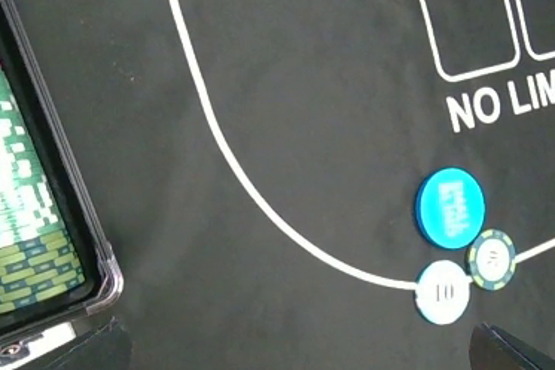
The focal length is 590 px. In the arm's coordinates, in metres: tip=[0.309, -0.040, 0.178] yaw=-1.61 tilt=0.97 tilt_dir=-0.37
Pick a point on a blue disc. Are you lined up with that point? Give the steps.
Blue disc: pixel (450, 201)
Going straight down, the gripper lands at: (172, 307)
Gap right in the image: about 0.170 m
Gap up in the image: about 0.064 m
Image right, in the arm's axes = (cos(yaw), sin(yaw)) = (cos(-1.61), sin(-1.61)) = (-0.039, -0.999)
Image up, in the arm's axes = (-sin(yaw), cos(yaw)) = (0.999, -0.039)
Move = gap right * image right + gap up * image up = 0.170 * (-0.039, -0.999) + 0.064 * (0.999, -0.039) = (0.057, -0.172) m
New position = tip + move = (0.309, -0.040) + (0.057, -0.172) = (0.366, -0.212) m
Length of the move = sqrt(0.057^2 + (-0.172)^2) = 0.181 m
Lined up (within 0.02 m)? 0.181 >= 0.02, so no
